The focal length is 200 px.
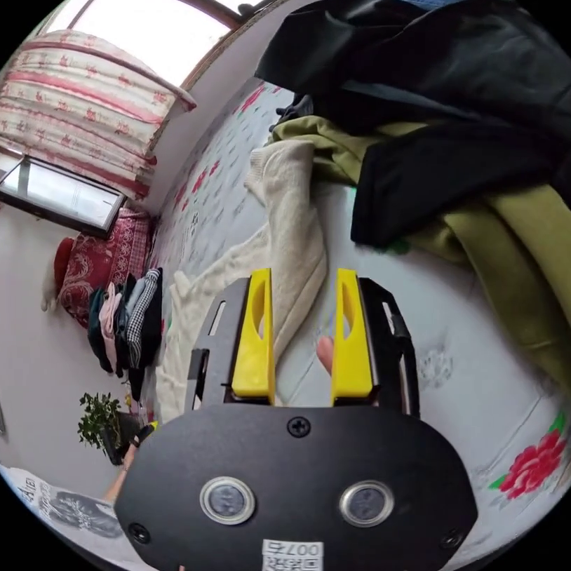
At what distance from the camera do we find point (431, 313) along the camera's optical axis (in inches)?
5.58

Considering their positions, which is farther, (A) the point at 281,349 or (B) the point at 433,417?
(A) the point at 281,349

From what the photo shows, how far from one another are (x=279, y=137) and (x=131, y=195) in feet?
4.933

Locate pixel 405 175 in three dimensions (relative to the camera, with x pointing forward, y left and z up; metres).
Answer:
(0.131, -0.100, 0.092)

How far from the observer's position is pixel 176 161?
3.854ft

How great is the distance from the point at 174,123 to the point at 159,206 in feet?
2.327

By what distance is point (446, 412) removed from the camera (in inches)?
4.32

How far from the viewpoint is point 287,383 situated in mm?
226

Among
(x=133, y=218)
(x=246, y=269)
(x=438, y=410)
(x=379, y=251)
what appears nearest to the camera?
(x=438, y=410)

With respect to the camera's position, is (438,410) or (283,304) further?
(283,304)

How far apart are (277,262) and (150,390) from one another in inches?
36.56

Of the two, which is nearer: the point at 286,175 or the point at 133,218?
the point at 286,175

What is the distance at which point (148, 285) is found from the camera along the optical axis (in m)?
0.752

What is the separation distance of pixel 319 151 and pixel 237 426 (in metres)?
0.331

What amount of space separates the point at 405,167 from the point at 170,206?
59.59 inches

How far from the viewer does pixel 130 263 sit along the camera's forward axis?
1178mm

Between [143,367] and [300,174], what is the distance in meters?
0.964

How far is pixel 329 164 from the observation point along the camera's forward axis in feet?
0.811

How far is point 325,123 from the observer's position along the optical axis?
0.234 m

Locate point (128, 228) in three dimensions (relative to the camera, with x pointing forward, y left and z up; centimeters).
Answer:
(124.8, 125.4, 43.4)

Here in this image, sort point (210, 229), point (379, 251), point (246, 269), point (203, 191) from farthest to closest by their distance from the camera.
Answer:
1. point (203, 191)
2. point (210, 229)
3. point (246, 269)
4. point (379, 251)

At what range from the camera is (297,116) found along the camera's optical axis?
29.5cm

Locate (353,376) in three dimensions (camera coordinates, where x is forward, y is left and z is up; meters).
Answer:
(0.064, -0.024, -0.032)
